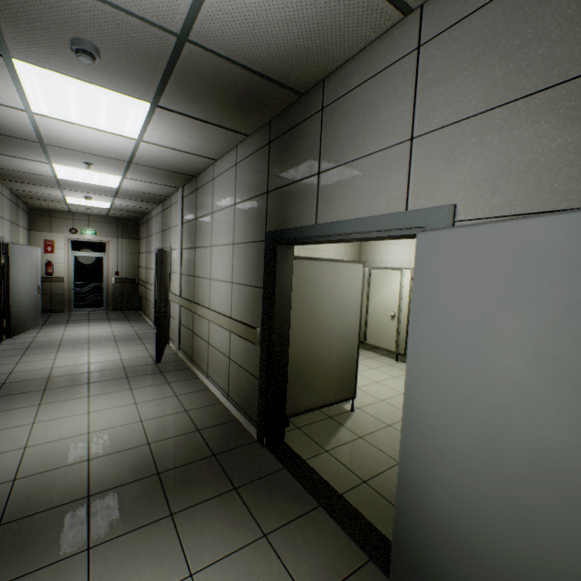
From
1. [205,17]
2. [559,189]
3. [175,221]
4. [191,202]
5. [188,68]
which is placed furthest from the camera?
[175,221]

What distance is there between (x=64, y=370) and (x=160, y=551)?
4063 millimetres

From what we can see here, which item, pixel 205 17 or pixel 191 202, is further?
pixel 191 202

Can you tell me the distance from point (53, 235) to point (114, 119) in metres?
8.53

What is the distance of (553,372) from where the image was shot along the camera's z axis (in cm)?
92

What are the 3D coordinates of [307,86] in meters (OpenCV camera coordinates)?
(0.14, -1.63, 2.34)

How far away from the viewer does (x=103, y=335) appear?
23.1ft

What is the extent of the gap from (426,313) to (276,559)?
181 cm

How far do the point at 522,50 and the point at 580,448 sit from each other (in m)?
1.52

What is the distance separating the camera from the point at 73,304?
9942mm

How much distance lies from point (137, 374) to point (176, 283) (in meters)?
1.94

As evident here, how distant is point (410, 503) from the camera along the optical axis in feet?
4.95

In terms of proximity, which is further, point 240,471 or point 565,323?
point 240,471

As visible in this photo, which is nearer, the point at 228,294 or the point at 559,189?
the point at 559,189

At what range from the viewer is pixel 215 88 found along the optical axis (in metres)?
2.42

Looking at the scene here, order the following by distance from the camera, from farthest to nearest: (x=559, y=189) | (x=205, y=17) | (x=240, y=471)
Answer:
(x=240, y=471) > (x=205, y=17) > (x=559, y=189)

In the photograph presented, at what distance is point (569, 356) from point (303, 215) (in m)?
1.94

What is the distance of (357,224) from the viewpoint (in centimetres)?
194

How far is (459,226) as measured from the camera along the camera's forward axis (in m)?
1.33

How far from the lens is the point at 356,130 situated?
1985mm

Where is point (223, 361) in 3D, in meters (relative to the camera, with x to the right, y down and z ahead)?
(-0.91, 0.96, 3.98)

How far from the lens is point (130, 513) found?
2.14 m

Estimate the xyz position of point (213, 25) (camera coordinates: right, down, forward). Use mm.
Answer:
(-471, -1618, 1781)
